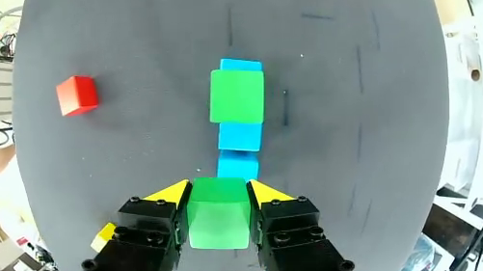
- From the middle of the image, which direction, left or right, should a sideways sweep go so that it reaches the border having never met the red cube seen at (77, 94)?
- right
- Turned upside down by a half turn, would the image show the red cube seen at (77, 94) in its left half?
- no
